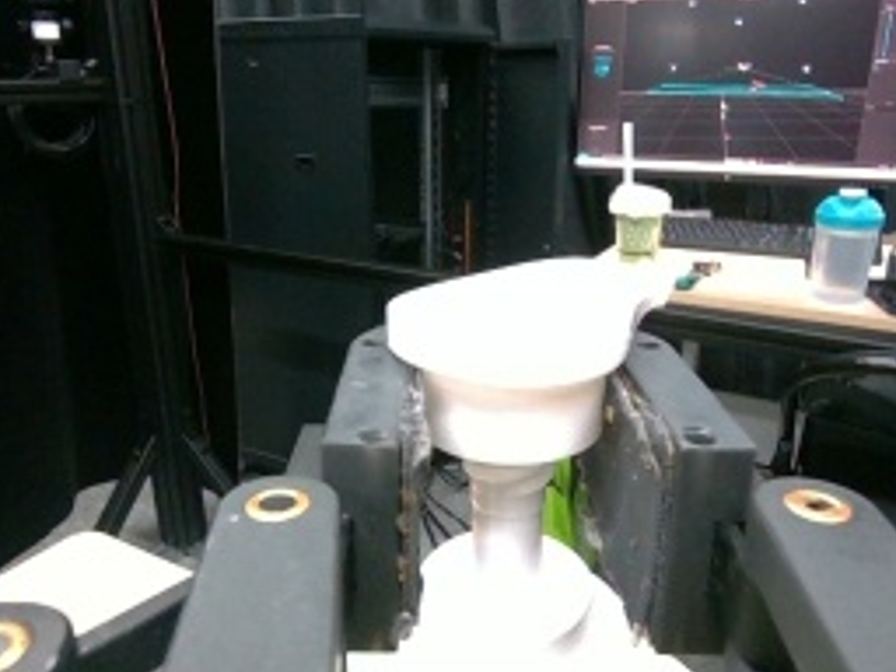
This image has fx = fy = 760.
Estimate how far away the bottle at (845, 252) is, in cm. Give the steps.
Real span ~ 16.2 cm
Opposite edges: (840, 303), (853, 189)
Span in pixels = sqrt((853 - 840)**2 + (303 - 189)**2) = 115 px
Depth = focal length * real span / span in pixels = 760 * 16.2 / 115 = 107.1 cm
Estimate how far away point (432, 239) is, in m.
2.221
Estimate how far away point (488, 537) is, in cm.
9.3
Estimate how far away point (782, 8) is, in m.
1.343
